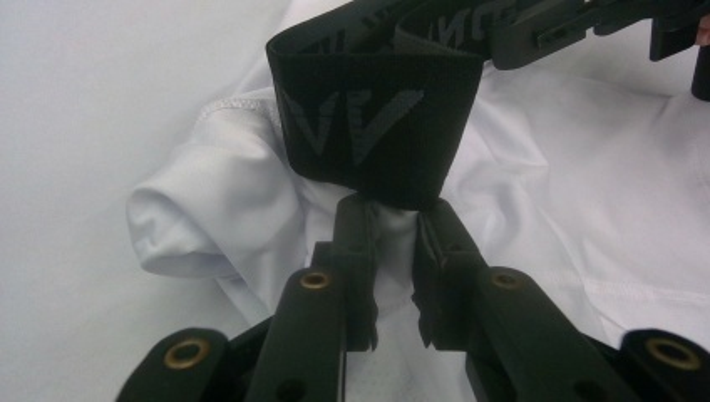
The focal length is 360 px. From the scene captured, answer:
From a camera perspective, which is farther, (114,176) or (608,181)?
(608,181)

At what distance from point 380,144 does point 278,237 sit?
0.04 m

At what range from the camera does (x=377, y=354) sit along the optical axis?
0.13m

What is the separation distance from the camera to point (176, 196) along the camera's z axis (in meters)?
0.08

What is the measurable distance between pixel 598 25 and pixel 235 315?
7.36 inches

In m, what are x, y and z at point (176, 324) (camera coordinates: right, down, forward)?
(-0.059, 0.041, 0.119)

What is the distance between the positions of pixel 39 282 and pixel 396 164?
122mm

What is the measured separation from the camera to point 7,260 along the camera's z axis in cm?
11.9

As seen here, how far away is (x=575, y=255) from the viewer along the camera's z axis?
6.43 inches

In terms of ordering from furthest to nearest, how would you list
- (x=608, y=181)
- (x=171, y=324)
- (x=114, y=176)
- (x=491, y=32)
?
(x=608, y=181) > (x=491, y=32) > (x=114, y=176) > (x=171, y=324)

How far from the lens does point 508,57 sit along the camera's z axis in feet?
0.55

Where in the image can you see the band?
(377, 126)

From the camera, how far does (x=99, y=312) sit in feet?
0.38

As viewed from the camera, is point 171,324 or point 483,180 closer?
point 171,324

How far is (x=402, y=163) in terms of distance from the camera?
8.6 cm

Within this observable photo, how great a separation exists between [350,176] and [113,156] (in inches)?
4.30

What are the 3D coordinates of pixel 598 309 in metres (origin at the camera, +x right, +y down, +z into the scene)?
(0.101, 0.045, 0.149)

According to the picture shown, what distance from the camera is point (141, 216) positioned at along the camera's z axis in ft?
0.28
